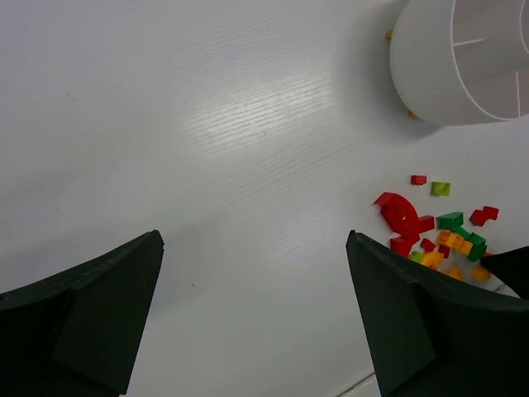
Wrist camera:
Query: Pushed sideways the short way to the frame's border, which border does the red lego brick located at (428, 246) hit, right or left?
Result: right
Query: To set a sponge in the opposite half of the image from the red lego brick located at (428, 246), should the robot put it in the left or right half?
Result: left
